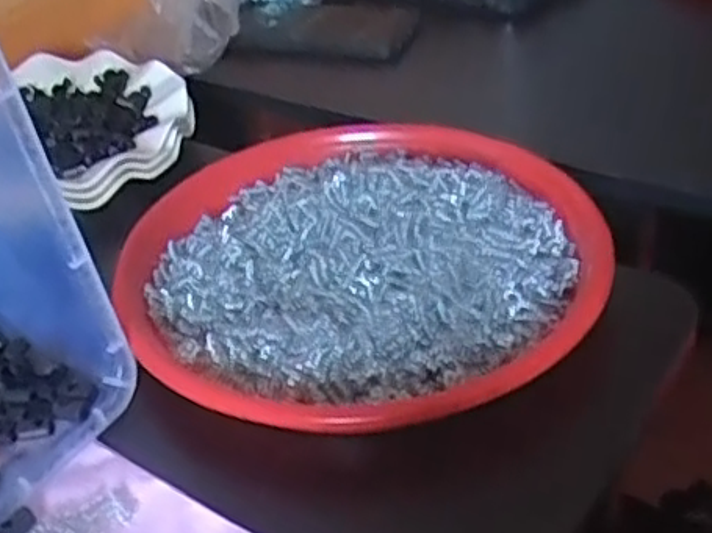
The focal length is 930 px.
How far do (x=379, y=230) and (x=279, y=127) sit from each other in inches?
9.83

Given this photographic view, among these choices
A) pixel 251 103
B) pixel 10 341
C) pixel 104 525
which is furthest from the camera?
pixel 251 103

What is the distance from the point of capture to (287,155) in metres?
0.548

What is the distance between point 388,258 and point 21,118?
0.601 ft

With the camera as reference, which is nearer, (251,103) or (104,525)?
(104,525)

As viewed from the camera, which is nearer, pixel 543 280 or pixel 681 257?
pixel 543 280

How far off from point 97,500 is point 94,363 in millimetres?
70

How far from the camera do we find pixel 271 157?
1.786 feet

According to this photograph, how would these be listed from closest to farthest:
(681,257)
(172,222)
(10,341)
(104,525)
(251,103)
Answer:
(104,525)
(10,341)
(172,222)
(251,103)
(681,257)

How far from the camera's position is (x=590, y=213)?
464 mm

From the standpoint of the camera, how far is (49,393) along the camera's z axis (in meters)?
0.407

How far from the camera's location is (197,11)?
652 mm

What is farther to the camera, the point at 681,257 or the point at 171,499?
the point at 681,257

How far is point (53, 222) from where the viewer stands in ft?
1.242

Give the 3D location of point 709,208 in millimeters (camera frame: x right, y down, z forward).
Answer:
(196, -32, 522)

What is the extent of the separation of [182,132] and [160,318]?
166 mm

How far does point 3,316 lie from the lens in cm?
43.1

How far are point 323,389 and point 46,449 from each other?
0.121 meters

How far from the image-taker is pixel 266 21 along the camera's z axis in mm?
792

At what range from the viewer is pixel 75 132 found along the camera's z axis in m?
0.567

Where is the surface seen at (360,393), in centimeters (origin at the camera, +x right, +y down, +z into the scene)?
(0.2, 5.5, 40.2)

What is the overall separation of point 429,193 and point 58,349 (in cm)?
20.1

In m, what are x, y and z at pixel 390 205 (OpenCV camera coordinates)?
(0.018, -0.032, 0.487)
